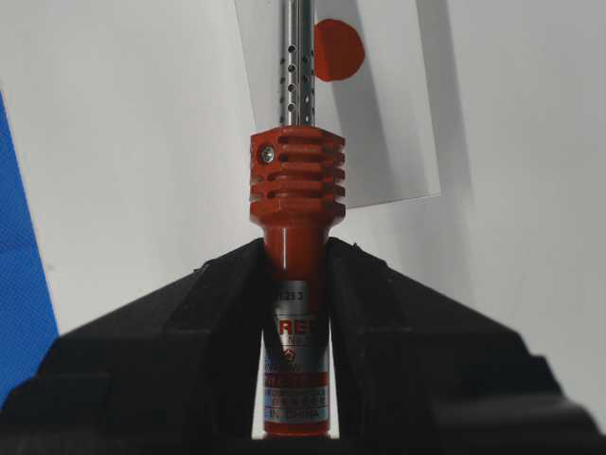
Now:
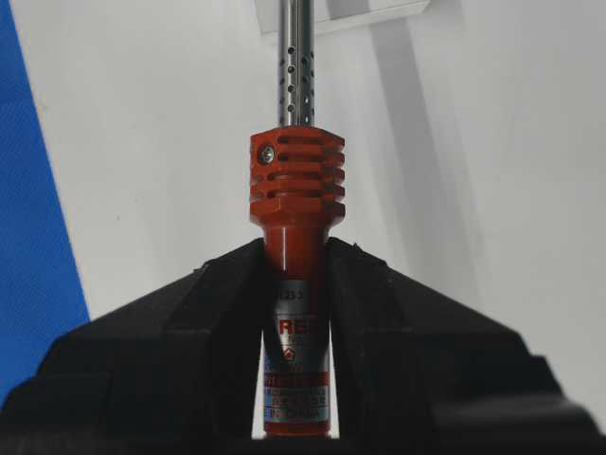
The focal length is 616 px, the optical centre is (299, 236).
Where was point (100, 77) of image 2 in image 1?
[109, 234]
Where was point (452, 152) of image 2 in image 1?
hidden
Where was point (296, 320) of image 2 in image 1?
moved
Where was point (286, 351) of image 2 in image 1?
moved
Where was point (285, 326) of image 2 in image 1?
moved
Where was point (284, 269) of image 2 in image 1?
moved
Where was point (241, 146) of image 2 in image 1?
hidden
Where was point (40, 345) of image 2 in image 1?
out of view
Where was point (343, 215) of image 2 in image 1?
on the gripper
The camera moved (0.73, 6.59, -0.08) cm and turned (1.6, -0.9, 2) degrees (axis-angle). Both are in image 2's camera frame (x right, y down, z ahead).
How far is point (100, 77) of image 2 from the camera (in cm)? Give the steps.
Match in image 1: (109, 234)
Lens distortion: small
Without the rotation = (109, 234) rotated by (-1.6, 0.9, -2) degrees = (120, 258)
Parallax in y = 258 - 77 = 181 px
Pixels from centre = 258 - 236 = 22 px
Depth = (focal length × move down - pixels from centre × move ahead) / parallax = (616 × 6.59 - 22 × (-0.08)) / 181 = (4059.44 - (-1.76)) / 181 = 4061.2 / 181 = 22.4 cm
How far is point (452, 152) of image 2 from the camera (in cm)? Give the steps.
Match in image 1: hidden, so can't triangulate
Depth ≈ 22.2 cm
